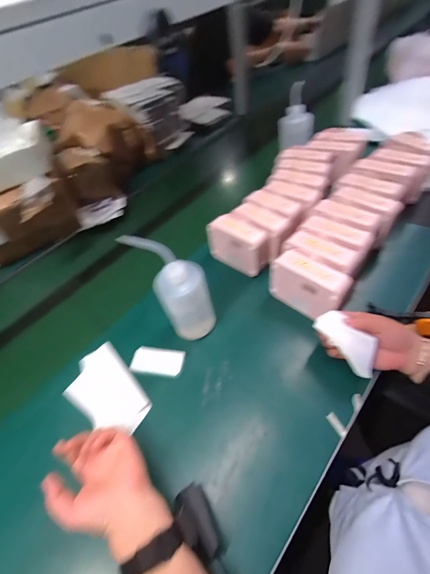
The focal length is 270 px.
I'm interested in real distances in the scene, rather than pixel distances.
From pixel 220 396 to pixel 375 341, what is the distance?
0.245m

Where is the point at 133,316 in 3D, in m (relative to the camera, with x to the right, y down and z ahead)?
(-0.172, 0.062, 0.560)

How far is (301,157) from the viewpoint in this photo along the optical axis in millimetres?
666

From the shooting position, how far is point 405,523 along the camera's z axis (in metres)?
0.242

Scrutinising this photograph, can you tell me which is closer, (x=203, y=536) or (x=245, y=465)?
(x=203, y=536)

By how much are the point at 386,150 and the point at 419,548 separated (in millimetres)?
693

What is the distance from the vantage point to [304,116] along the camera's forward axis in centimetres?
69.9

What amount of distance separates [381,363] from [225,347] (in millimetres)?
246

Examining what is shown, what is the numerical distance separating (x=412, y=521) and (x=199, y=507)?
21.9 cm

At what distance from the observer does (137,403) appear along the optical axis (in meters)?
0.438

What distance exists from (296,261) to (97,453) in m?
0.416

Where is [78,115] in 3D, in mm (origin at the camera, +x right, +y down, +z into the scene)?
(-532, -663, 1026)

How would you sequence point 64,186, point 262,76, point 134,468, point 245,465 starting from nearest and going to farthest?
point 134,468
point 245,465
point 64,186
point 262,76

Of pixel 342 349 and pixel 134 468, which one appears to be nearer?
pixel 134 468

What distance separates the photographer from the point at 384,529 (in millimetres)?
251

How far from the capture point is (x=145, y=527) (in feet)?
0.952

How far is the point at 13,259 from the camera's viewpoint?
2.457ft

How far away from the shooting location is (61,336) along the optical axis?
0.645 meters

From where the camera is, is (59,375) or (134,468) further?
(59,375)

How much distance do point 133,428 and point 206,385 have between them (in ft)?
0.431

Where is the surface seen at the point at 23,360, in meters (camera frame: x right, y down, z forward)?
(-0.436, 0.167, 0.593)

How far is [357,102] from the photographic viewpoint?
960 millimetres

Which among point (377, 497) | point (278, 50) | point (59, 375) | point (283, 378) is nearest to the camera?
point (377, 497)
